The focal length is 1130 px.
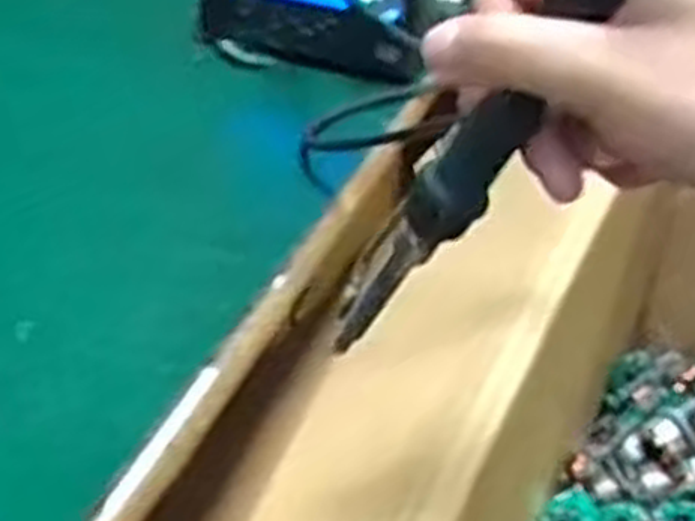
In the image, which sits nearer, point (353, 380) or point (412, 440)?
point (412, 440)

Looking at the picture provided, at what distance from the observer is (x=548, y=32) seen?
0.274m

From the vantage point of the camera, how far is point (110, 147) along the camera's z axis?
1.726 ft

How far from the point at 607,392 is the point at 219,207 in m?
0.401

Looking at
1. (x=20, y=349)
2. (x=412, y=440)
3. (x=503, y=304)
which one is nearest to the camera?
(x=20, y=349)

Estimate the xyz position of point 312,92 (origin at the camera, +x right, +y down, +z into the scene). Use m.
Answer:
(-0.018, -0.089, 0.600)

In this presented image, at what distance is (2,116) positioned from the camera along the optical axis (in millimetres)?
548

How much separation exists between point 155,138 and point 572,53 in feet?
1.000

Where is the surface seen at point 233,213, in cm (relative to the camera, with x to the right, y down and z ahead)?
(-4.7, -1.9, 47.4)

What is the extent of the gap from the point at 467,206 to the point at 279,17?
325 mm

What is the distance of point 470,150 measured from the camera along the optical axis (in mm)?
318

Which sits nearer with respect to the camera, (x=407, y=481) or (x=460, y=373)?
(x=407, y=481)

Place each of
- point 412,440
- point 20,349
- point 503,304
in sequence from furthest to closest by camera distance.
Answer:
1. point 503,304
2. point 412,440
3. point 20,349

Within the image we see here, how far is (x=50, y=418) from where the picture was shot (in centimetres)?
35.0

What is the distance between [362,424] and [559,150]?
19.0 cm

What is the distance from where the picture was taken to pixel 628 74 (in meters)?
0.268

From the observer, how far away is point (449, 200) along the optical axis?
0.326m

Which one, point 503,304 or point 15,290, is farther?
point 503,304

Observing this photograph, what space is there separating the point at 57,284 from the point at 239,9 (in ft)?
0.875

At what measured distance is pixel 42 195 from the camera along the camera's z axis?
1.557 ft

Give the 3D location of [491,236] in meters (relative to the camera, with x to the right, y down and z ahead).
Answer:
(0.068, -0.011, 0.533)

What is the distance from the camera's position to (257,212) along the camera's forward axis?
1.562 ft

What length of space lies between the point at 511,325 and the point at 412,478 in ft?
0.288
